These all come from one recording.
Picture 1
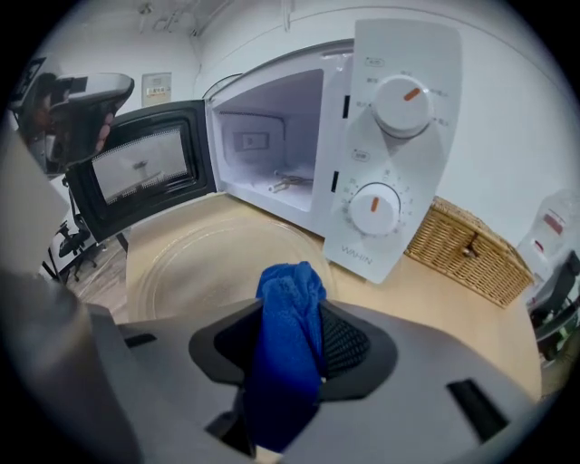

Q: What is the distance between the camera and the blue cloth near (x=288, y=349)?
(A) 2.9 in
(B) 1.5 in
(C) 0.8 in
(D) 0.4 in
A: (A)
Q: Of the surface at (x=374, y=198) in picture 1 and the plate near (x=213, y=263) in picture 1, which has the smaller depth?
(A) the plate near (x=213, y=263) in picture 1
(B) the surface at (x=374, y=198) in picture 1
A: (B)
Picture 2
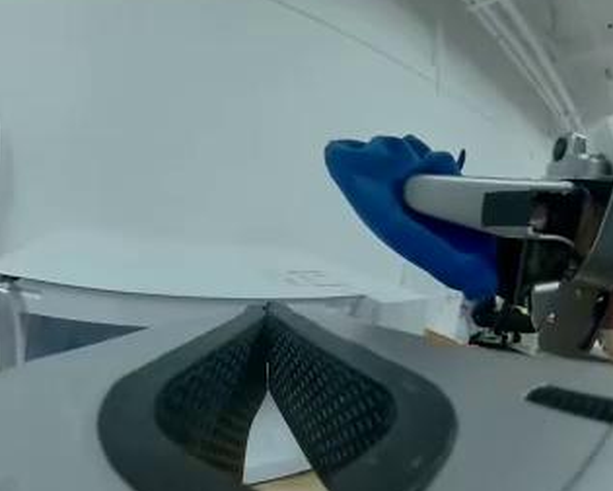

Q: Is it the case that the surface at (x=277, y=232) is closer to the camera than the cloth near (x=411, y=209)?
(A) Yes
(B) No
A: (B)
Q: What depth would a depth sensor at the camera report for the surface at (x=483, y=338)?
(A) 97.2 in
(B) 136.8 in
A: (A)
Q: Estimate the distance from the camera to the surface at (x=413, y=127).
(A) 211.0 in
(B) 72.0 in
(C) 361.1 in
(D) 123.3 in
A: (B)
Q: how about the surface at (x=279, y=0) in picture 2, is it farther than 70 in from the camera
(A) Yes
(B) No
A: (B)
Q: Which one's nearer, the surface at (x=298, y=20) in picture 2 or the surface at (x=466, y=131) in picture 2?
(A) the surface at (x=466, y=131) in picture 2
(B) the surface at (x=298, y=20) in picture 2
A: (B)
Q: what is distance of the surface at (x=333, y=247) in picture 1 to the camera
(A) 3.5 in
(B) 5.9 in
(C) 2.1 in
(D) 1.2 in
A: (B)
